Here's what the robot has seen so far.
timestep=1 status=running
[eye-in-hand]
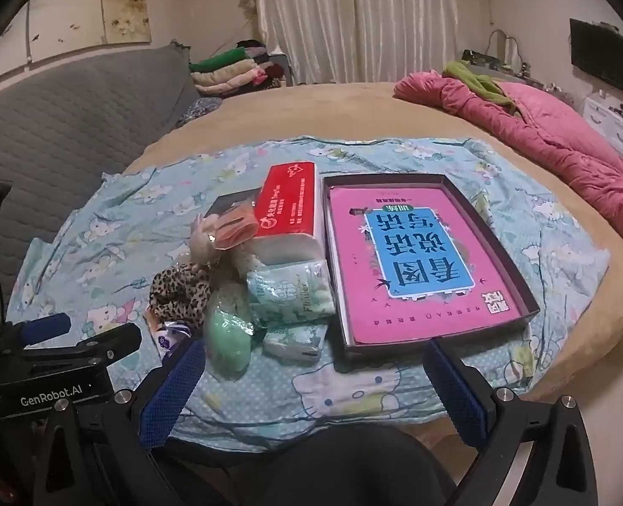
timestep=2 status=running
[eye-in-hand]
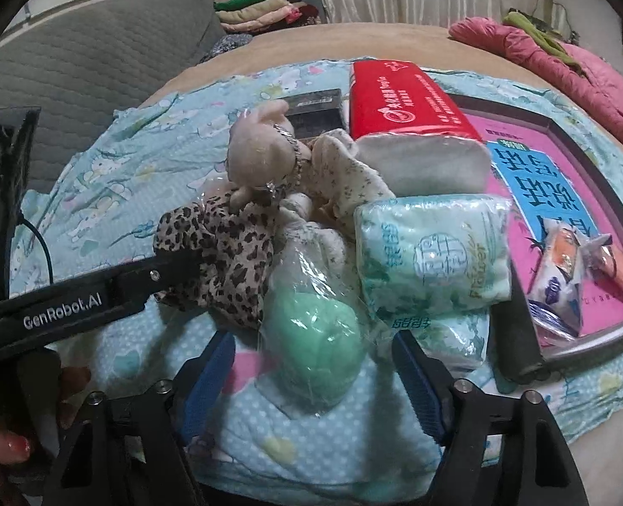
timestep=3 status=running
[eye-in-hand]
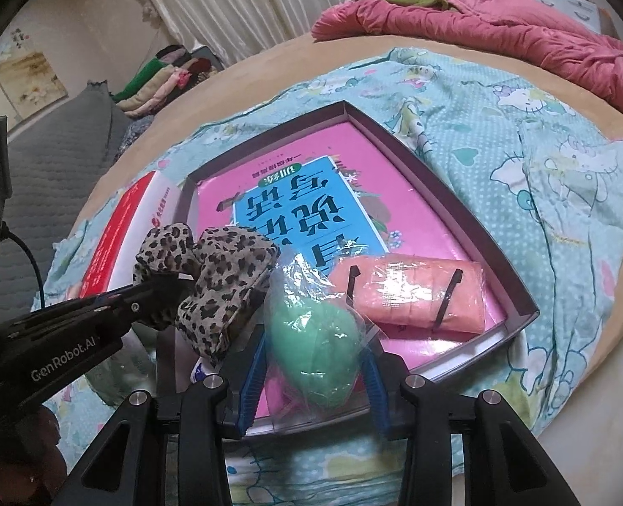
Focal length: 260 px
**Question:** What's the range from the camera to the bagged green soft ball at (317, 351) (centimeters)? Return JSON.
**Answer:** {"answer_cm": 10}

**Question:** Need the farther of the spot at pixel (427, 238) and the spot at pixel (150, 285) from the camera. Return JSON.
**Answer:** {"answer": "spot at pixel (427, 238)"}

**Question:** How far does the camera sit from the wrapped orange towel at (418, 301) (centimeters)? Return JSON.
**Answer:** {"answer_cm": 13}

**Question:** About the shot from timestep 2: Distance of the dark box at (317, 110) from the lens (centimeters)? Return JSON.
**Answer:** {"answer_cm": 18}

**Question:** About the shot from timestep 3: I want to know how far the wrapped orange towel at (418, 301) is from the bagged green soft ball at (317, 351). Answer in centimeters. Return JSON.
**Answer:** {"answer_cm": 7}

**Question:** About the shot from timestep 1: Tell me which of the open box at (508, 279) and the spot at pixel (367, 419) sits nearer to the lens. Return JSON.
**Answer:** {"answer": "spot at pixel (367, 419)"}

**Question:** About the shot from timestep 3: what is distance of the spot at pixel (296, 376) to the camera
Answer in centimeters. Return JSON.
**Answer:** {"answer_cm": 10}

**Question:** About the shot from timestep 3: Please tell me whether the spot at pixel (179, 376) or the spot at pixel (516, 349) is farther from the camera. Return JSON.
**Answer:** {"answer": "spot at pixel (179, 376)"}

